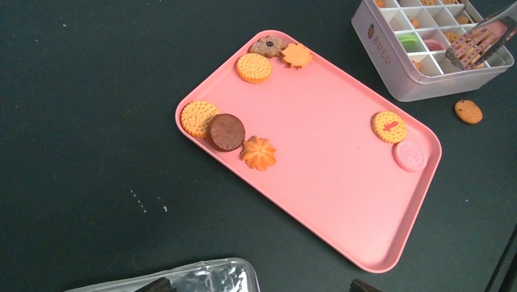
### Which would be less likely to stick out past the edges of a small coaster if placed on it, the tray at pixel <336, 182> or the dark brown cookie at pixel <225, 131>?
the dark brown cookie

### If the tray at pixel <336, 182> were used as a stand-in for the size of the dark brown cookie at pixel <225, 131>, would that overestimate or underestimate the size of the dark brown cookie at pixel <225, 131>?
overestimate

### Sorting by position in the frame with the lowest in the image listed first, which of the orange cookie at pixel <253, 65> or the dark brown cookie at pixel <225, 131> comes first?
the dark brown cookie

